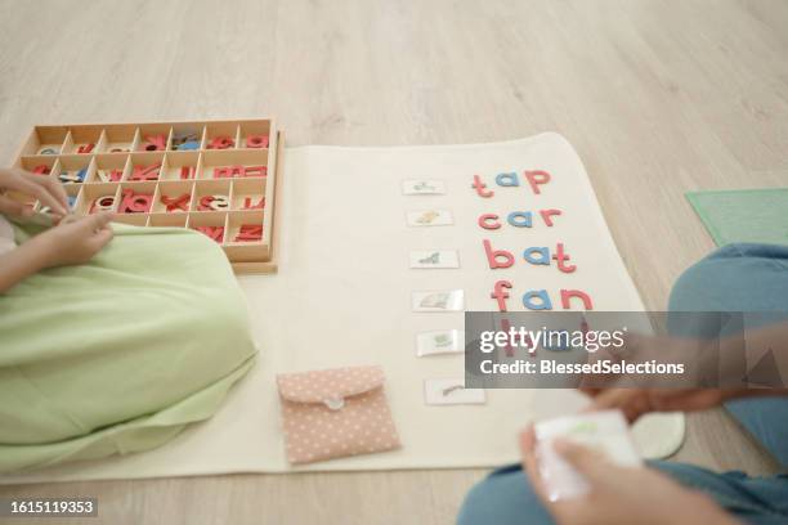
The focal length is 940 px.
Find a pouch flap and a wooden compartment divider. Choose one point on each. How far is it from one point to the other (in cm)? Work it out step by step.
Pouch flap: pixel (328, 385), depth ≈ 99.3 cm
Wooden compartment divider: pixel (171, 178), depth ≈ 123.7 cm
Difference across the image ≈ 32.9 cm
Depth difference = 123.7 − 99.3 = 24.4 cm
Distance = √(difference across the image² + depth difference²) = √(32.9² + 24.4²) = 41.0 cm
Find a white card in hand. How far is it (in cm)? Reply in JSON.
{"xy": [585, 435], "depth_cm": 70.6}
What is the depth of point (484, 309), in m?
1.095
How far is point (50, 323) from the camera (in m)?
0.934
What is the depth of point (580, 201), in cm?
123.3
